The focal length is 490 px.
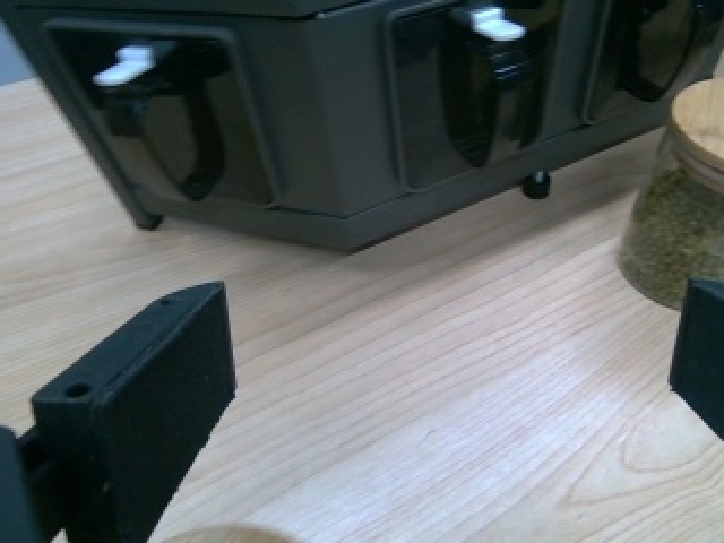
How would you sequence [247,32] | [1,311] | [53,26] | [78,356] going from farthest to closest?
[1,311] > [78,356] > [53,26] > [247,32]

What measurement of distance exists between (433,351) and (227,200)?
123 mm

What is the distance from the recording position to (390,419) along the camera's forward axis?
207 millimetres

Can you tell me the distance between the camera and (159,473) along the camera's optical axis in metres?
0.074

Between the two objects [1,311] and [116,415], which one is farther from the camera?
[1,311]

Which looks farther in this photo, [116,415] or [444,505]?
[444,505]

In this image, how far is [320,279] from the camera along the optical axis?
26.0cm

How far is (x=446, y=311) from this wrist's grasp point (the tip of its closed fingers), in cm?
13.1

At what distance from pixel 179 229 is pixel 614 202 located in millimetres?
255

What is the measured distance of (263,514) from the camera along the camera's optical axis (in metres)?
0.188

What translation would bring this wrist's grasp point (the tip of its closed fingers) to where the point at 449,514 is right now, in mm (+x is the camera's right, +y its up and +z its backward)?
(14, -85, -69)

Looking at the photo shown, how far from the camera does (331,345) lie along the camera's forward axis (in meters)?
0.234

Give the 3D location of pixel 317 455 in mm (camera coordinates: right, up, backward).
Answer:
(-17, -75, -200)

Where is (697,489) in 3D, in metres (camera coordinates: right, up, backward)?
(0.129, -0.084, -0.177)

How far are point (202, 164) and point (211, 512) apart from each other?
140mm

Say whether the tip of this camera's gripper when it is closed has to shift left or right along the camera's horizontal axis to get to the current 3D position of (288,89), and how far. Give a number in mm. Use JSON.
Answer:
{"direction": "left", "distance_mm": 46}

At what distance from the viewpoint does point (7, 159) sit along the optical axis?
13.94 inches

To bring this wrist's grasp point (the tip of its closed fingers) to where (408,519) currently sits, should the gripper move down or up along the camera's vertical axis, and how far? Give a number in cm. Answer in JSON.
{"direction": "down", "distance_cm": 8.6}

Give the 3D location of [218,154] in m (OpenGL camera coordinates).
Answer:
(-0.061, 0.050, -0.215)

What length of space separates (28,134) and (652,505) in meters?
0.443

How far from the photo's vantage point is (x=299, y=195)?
0.739ft

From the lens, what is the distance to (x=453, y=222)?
0.912ft

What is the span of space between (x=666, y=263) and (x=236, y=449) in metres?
0.207

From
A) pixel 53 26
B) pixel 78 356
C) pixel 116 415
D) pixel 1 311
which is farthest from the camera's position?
pixel 1 311

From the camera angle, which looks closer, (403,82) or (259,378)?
(403,82)

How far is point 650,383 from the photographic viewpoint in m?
0.205

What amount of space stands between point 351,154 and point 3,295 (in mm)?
206
